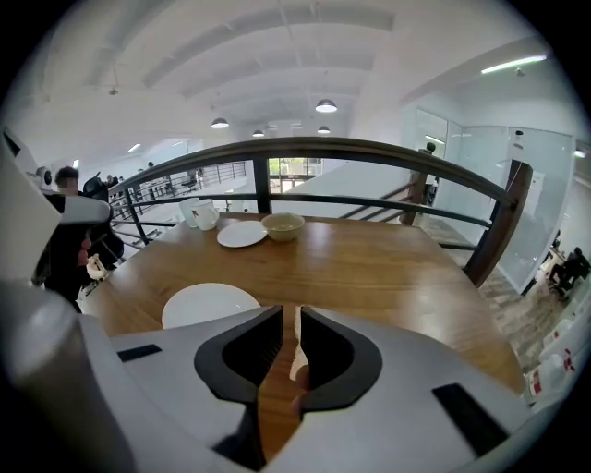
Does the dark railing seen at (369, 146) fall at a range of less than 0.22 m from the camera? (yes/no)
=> no
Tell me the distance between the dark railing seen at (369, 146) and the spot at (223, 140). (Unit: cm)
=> roughly 516.7 cm
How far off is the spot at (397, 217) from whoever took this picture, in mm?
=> roughly 1983 mm
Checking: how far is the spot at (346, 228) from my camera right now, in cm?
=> roughly 44.7 cm
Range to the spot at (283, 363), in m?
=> roughly 0.141 m
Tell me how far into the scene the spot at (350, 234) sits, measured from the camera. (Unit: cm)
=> roughly 41.4 cm
